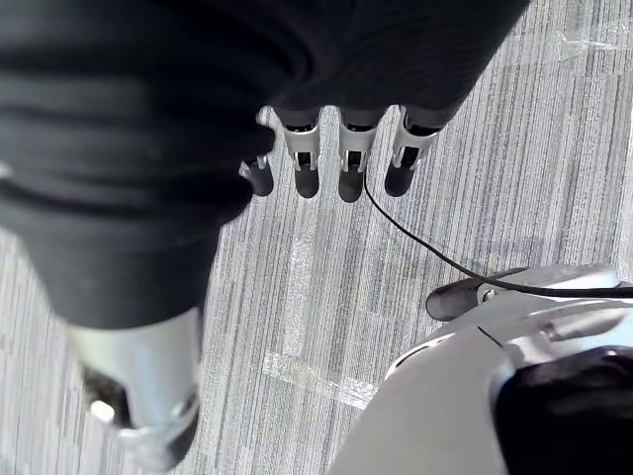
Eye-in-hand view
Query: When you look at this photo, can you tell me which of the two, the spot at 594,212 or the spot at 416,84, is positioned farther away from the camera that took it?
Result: the spot at 594,212
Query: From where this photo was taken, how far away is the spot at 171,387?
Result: 2.7 inches
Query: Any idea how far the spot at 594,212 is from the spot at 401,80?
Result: 22.2 inches
